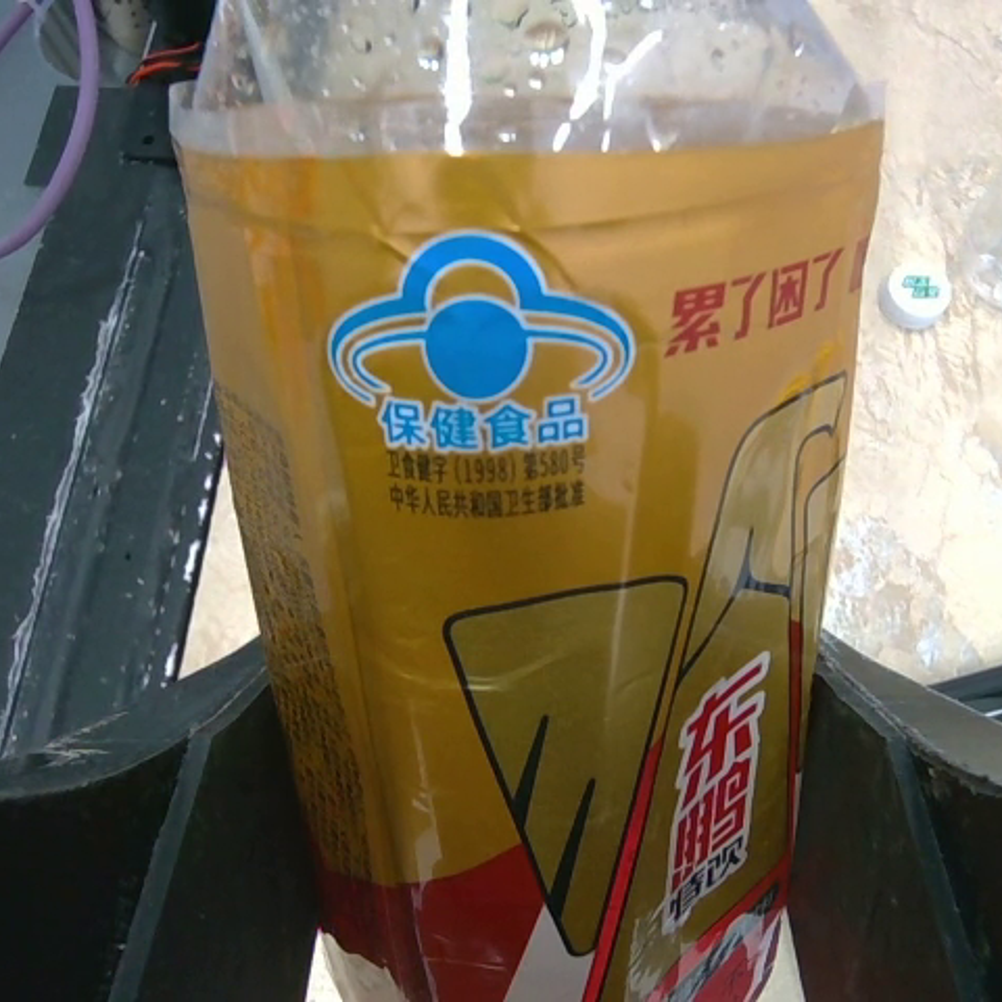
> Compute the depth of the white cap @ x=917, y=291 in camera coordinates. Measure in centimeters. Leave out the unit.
38.1
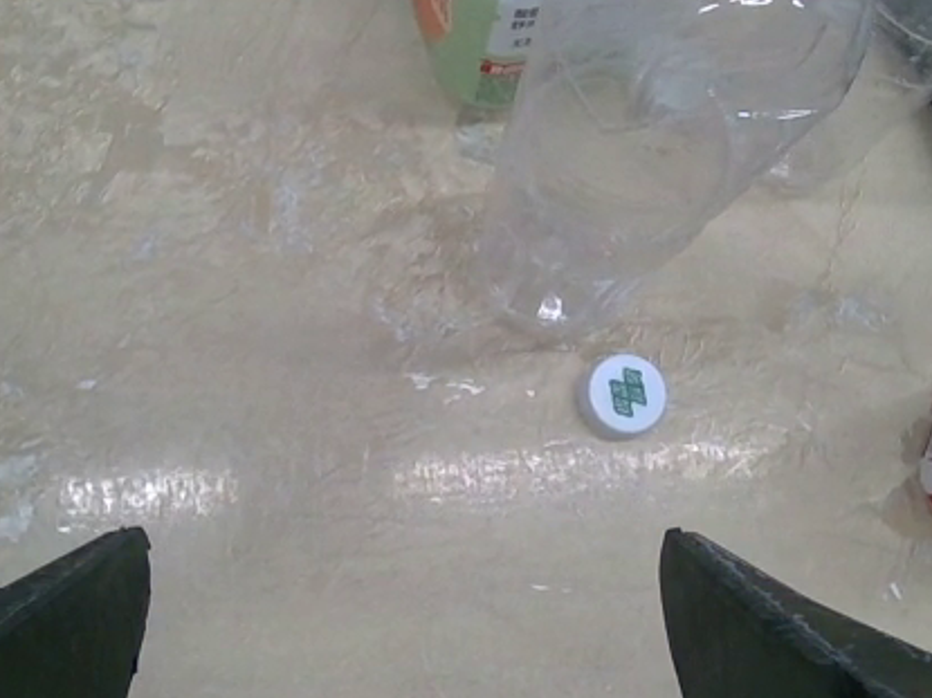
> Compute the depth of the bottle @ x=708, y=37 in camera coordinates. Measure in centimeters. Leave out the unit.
15.9
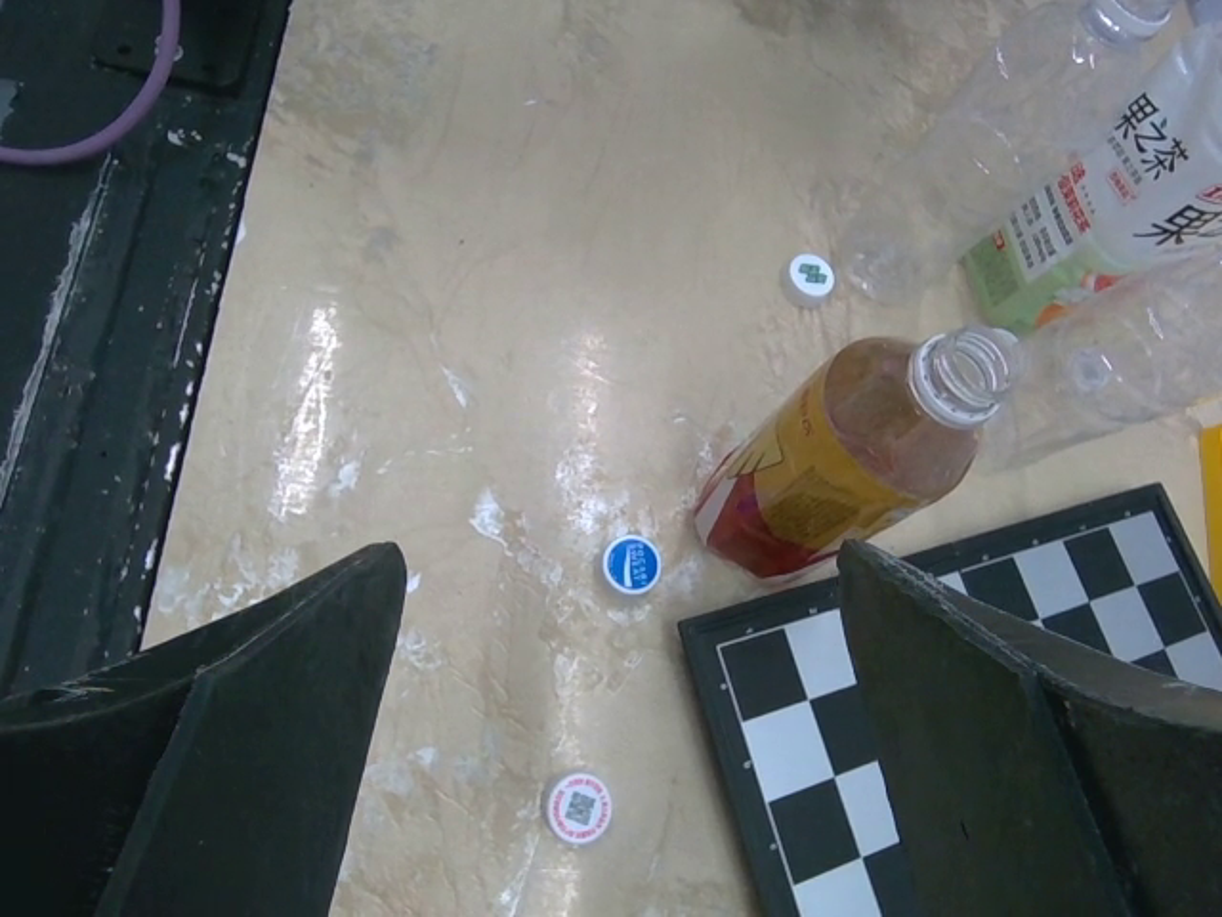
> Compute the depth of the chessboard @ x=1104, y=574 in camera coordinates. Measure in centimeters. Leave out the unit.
41.3
